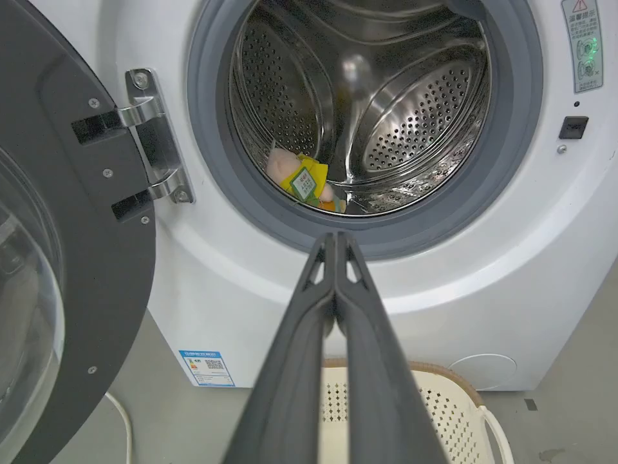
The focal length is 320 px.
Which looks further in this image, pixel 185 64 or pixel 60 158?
pixel 185 64

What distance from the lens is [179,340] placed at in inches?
20.25

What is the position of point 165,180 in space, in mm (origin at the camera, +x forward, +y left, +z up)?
(338, 148, 53)

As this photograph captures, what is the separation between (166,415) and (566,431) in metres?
0.691

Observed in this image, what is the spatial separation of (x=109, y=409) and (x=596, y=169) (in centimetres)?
83.4

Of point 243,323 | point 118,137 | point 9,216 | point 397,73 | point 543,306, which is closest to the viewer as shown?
point 9,216

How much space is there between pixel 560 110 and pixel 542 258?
0.542 ft

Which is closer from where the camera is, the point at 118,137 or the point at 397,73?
the point at 118,137

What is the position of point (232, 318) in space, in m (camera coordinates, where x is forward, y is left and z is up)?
(0.466, 0.110, -0.124)

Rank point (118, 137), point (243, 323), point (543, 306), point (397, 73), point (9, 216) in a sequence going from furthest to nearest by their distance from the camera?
point (397, 73), point (243, 323), point (543, 306), point (118, 137), point (9, 216)

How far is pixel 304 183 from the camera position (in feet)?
1.534

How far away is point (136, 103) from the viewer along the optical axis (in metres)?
0.313

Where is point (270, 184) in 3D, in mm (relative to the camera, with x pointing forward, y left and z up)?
(445, 55, 66)

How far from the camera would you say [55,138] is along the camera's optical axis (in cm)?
24.9

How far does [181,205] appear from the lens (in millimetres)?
384

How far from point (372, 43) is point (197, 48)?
1.346ft

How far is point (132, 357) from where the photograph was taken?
2.293 feet

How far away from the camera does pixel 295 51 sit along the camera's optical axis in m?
0.596

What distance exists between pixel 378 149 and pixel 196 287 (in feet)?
1.574

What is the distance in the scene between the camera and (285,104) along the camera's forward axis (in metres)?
0.648

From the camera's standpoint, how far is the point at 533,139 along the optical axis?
0.286m

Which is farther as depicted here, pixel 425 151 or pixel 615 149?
pixel 425 151

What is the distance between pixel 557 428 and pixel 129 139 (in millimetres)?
726
